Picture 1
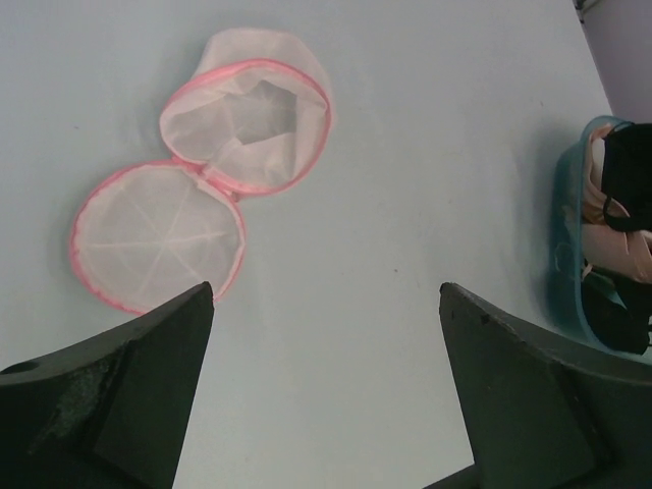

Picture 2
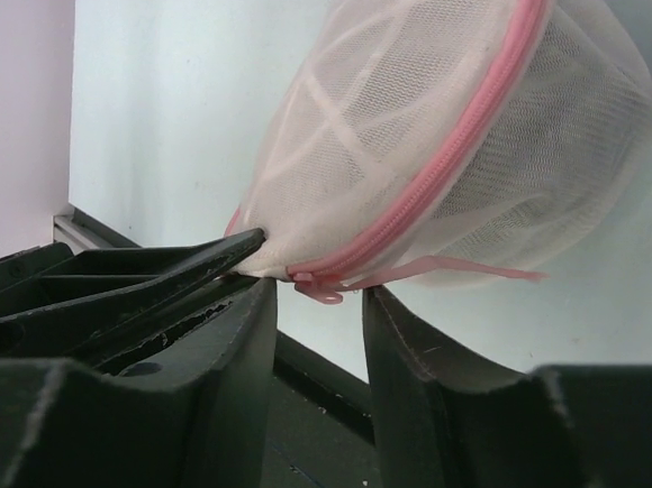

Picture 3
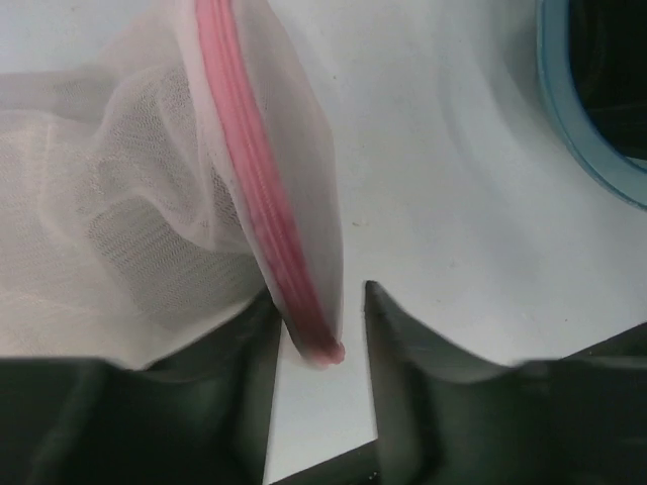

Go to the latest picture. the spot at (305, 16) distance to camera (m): 0.233
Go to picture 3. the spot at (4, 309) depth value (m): 0.259
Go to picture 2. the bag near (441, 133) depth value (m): 0.125
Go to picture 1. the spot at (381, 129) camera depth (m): 0.526
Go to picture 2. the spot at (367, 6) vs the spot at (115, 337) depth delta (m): 0.023
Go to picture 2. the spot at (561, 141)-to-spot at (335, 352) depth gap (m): 0.191
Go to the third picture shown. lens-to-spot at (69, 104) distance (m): 0.244
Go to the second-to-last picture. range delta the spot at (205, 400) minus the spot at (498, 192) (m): -0.076
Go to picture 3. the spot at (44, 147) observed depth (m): 0.235
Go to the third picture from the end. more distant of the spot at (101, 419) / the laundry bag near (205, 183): laundry bag near (205, 183)
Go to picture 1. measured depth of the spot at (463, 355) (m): 0.123
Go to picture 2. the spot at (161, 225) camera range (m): 0.504
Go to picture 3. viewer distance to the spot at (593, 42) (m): 0.187
